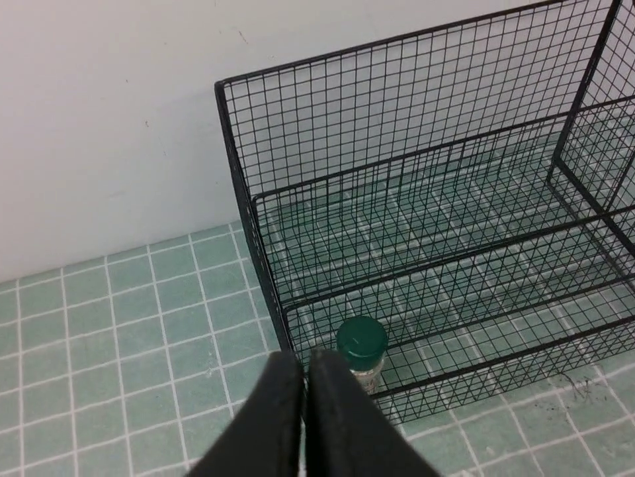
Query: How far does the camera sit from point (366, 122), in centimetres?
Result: Point (366, 122) sits 63.4 cm from the camera.
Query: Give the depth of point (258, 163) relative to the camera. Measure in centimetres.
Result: Point (258, 163) lies at roughly 62.0 cm from the camera.
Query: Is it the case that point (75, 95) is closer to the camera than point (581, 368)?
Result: Yes
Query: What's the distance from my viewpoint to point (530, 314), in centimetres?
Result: From the viewpoint of this photo, point (530, 314) is 60.9 cm away.
